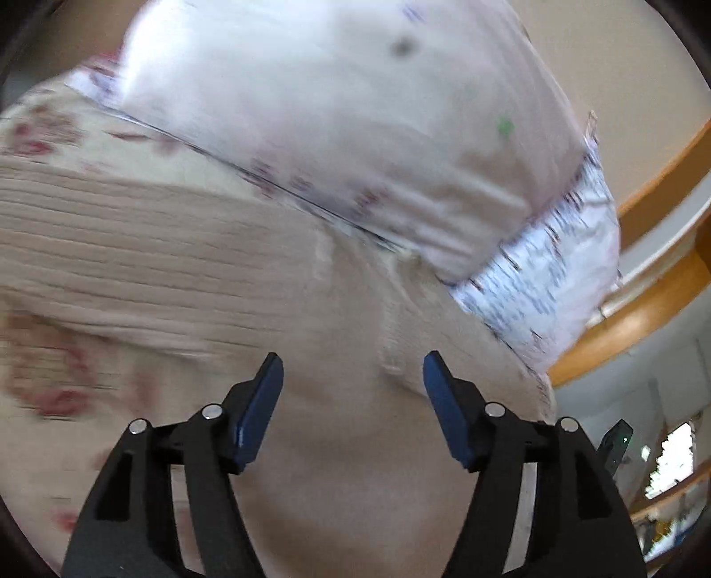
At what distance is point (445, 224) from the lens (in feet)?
0.91

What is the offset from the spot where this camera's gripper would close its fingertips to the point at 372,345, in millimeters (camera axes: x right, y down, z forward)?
(16, 11, 91)

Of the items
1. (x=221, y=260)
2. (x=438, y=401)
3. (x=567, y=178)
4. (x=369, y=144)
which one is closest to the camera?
(x=438, y=401)

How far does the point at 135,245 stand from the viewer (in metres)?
0.13

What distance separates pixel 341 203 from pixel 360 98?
10.6cm

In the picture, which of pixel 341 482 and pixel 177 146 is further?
pixel 177 146

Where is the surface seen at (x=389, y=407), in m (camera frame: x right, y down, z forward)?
(0.028, 0.092, 0.199)

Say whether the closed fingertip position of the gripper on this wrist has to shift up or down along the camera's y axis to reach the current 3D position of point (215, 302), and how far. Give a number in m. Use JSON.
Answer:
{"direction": "up", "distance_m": 0.027}

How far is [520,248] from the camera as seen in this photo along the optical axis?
35.8 cm

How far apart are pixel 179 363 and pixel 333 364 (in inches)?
4.02

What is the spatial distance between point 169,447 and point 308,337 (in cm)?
12.6

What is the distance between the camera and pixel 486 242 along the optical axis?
0.32 metres

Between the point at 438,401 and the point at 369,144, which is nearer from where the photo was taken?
the point at 438,401

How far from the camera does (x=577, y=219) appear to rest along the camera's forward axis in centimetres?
33.6

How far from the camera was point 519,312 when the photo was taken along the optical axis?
389 mm

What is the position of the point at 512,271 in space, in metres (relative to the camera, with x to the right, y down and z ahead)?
(0.241, -0.029, 0.365)

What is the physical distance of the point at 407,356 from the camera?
0.25 metres

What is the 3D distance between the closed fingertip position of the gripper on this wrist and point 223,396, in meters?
0.08

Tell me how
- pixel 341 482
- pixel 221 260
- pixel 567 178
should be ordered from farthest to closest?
pixel 567 178
pixel 221 260
pixel 341 482

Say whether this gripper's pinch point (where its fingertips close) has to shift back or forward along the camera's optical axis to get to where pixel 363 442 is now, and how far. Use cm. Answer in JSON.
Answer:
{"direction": "forward", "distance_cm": 3.6}

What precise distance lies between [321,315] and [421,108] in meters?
0.18

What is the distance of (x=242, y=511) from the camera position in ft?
0.31

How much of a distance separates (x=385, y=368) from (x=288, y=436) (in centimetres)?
10.5

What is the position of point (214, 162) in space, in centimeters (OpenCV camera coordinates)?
(-12.7, -11.7, 20.6)

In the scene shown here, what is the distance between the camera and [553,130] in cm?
20.6

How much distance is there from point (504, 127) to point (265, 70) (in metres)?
0.21
